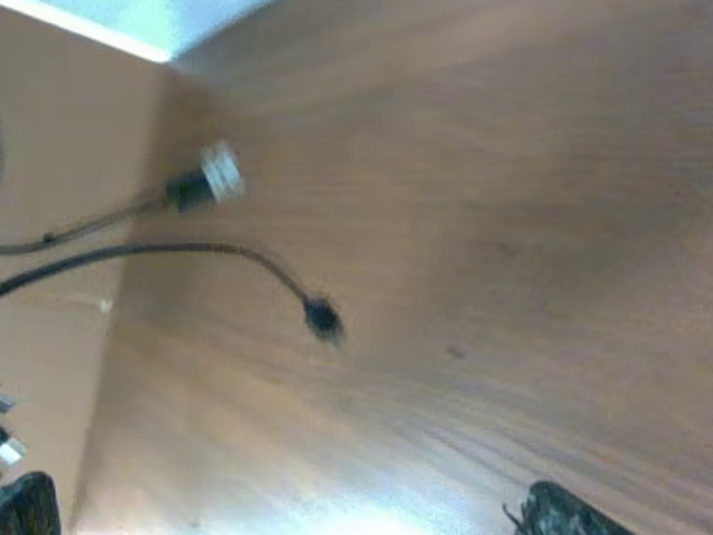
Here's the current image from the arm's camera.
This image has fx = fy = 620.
[request] how far between the point at (374, 204) and the point at (462, 18)
(Unit: mm)
[reply] ~153 mm.
[request] Camera distance of the point at (541, 171)? (Unit: mm)
[reply] ~391 mm.
[request] Quick one: depth of the point at (374, 204)? (Unit: mm)
[reply] ~512 mm.
[request] When you look at this photo, can you tell me which of the two, the point at (424, 123) or the point at (652, 213), is positioned farther away from the camera that took it?
[reply] The point at (424, 123).
[request] Which one is less deep in the scene, the point at (462, 18) or the point at (18, 294)?
[reply] The point at (462, 18).
[request] distance from camera to the point at (635, 280)? (Unit: mm)
[reply] ~330 mm.
